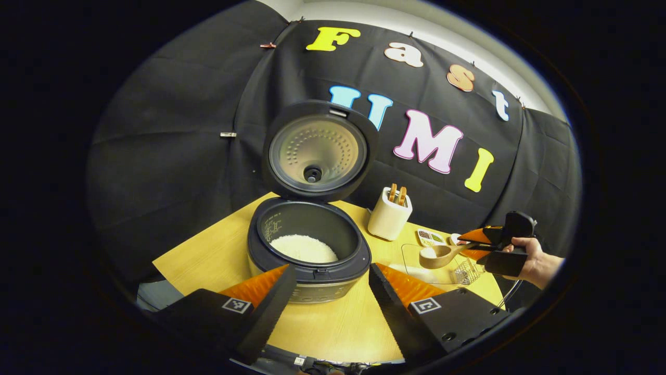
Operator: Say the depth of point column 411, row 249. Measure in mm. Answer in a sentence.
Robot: Measured from the camera, point column 411, row 249 is 565 mm away.
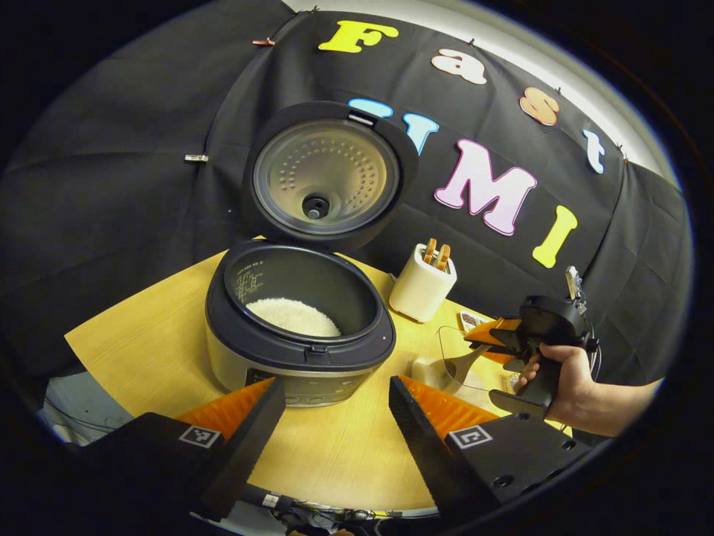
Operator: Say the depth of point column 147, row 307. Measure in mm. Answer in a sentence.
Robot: Measured from the camera, point column 147, row 307 is 297 mm away.
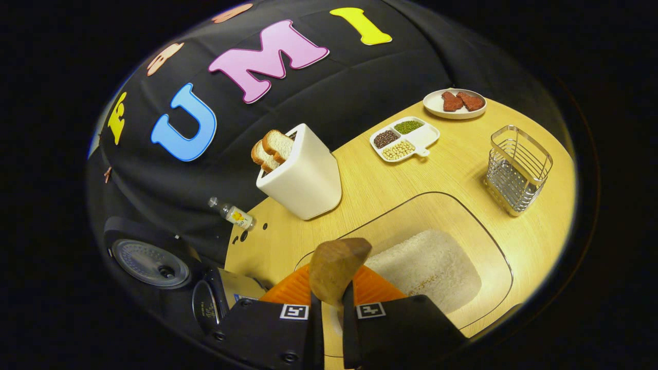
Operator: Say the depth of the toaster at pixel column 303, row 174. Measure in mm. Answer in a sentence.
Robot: Measured from the camera, the toaster at pixel column 303, row 174 is 309 mm away.
